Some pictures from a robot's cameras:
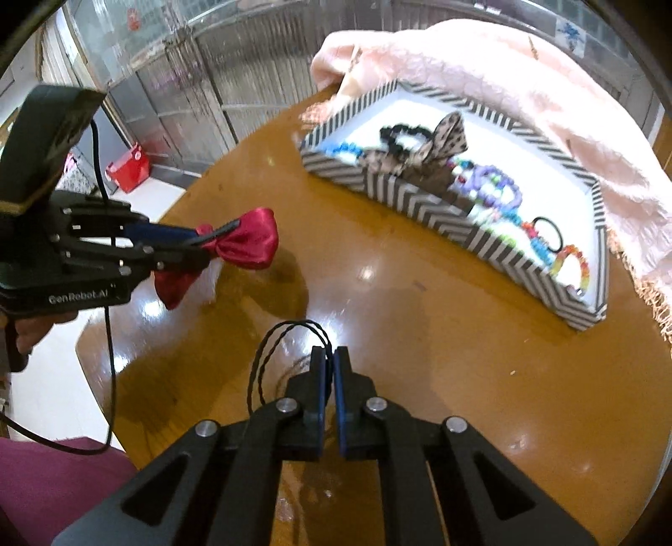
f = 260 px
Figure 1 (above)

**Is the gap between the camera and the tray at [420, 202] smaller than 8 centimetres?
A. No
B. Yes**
A

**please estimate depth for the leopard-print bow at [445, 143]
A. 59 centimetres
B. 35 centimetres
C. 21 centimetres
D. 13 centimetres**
C

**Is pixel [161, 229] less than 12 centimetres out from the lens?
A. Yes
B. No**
B

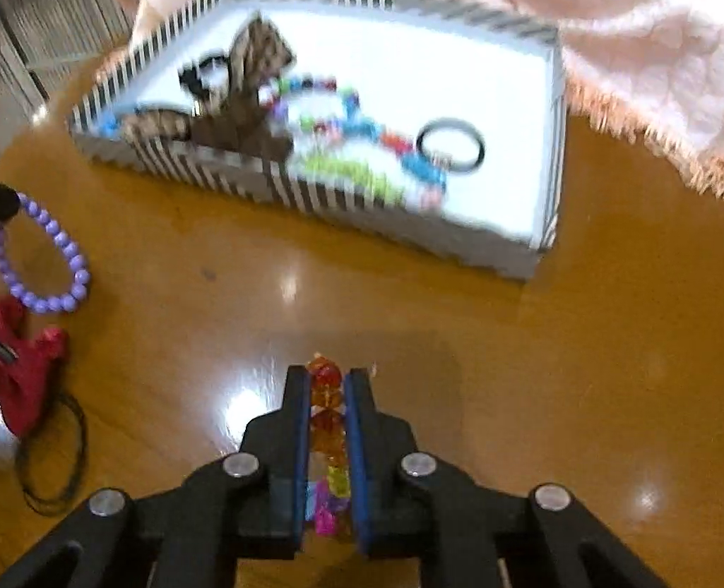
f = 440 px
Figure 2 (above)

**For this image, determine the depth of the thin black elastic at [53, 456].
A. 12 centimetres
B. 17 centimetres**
B

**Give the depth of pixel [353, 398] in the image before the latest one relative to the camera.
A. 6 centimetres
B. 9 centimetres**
B

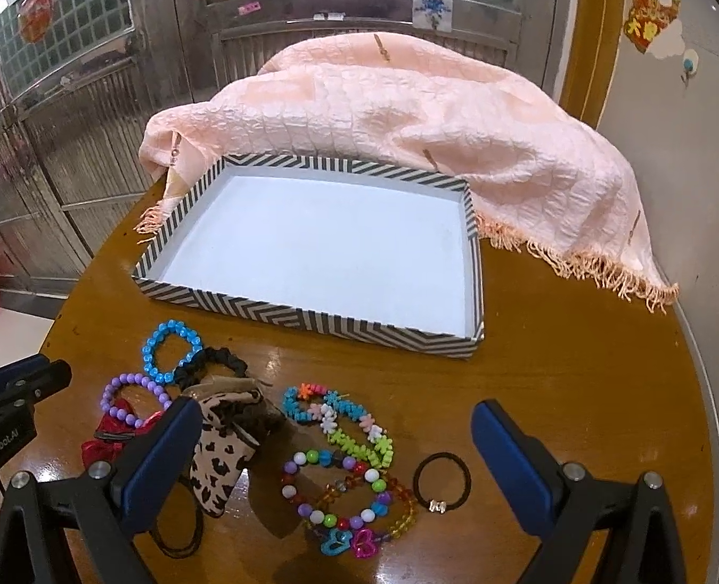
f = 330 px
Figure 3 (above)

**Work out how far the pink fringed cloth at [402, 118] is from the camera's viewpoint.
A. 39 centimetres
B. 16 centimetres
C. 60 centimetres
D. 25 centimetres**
A

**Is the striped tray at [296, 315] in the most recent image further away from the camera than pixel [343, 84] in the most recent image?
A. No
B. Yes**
A

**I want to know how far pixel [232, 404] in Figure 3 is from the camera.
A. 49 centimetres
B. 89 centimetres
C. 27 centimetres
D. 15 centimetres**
D

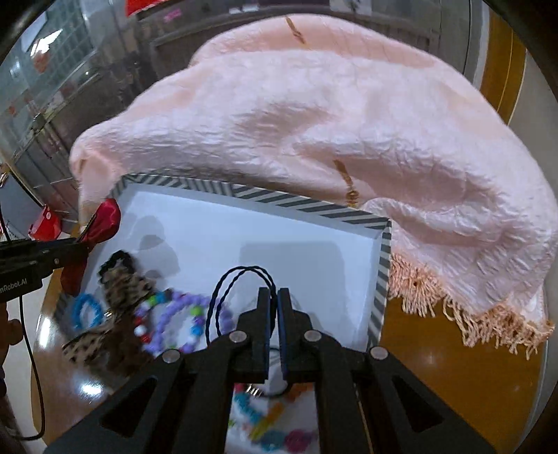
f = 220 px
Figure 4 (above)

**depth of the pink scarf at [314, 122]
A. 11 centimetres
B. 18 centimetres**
B

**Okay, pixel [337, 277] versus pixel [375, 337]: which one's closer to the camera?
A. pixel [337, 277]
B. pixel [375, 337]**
B

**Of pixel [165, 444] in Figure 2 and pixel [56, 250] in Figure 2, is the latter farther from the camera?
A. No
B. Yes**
B

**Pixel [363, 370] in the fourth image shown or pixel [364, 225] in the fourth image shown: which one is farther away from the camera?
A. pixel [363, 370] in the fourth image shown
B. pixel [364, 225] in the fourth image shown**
B

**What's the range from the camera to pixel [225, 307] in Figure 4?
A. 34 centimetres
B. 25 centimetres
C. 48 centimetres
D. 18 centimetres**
D

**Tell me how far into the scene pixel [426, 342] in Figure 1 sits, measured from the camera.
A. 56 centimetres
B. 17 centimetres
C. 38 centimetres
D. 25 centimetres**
B

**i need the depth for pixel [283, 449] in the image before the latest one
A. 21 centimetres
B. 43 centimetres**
A

